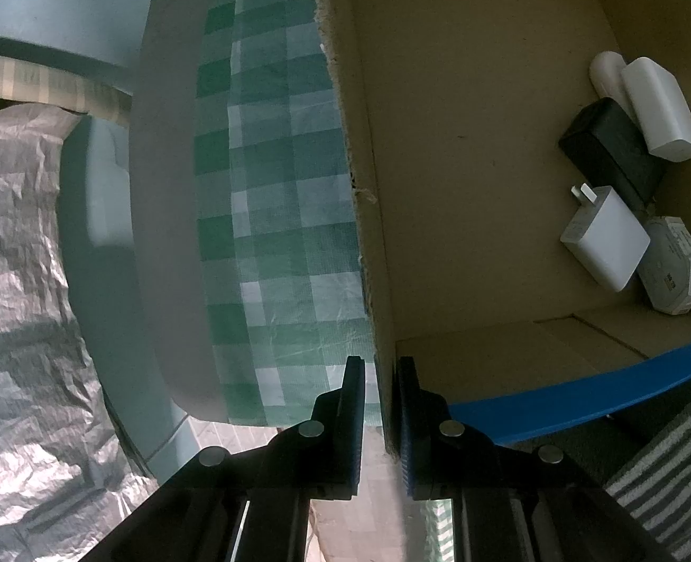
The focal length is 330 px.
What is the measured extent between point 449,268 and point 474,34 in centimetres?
16.3

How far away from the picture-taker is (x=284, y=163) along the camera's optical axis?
7.61 inches

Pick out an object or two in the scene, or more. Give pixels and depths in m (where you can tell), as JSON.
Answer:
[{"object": "cardboard box", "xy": [482, 137], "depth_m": 0.171}, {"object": "checked cloth", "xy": [276, 190], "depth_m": 0.197}, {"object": "black block", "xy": [609, 147], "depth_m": 0.128}, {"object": "white rounded case", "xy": [662, 108]}, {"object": "white charger", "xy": [607, 240], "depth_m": 0.147}, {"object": "white cylinder", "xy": [607, 76], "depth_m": 0.134}]

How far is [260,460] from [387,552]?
1.44 meters

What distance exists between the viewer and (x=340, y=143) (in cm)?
18.7

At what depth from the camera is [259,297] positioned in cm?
21.1

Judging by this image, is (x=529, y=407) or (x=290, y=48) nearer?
(x=529, y=407)

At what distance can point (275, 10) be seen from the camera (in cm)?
17.4

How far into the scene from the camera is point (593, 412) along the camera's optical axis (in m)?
0.09

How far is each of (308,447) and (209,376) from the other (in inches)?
7.26

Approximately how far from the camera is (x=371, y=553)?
100.5cm

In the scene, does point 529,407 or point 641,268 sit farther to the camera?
point 641,268

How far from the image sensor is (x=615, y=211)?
14.3 cm

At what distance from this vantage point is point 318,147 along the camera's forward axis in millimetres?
189

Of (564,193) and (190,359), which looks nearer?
(564,193)

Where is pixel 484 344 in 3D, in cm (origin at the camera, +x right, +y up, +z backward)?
(7.7, -3.5, -16.7)

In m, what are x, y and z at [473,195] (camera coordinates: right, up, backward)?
(0.074, 0.050, -0.176)

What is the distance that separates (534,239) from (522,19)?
168 mm
